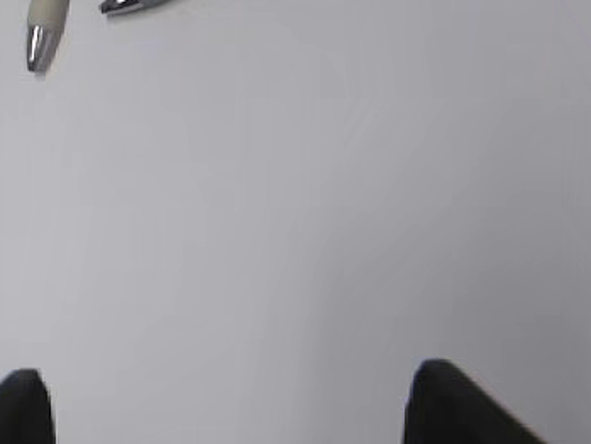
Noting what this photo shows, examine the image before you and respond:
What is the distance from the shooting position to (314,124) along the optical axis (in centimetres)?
31.5

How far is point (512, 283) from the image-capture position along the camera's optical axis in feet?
1.036

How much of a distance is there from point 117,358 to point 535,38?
0.647ft

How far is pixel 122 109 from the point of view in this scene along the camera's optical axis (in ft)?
1.020

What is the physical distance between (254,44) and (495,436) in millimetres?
241

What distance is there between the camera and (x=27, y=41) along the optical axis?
0.304 m

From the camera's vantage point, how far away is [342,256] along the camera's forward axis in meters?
0.312

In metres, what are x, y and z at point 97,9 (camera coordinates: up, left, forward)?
(0.080, 0.075, 0.313)

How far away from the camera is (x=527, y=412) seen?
0.314m

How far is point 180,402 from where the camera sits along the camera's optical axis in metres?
0.306

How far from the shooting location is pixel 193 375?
12.07 inches

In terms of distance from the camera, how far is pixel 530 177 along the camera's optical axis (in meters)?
0.319

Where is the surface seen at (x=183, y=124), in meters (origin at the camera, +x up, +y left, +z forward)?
(0.037, 0.042, 0.312)

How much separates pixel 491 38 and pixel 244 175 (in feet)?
0.348

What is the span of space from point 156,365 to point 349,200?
0.095 metres

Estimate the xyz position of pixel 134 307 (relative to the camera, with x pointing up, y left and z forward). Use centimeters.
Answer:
(-3.2, 6.0, 30.6)

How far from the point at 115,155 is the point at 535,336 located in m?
0.171

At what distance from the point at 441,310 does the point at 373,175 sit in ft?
0.186
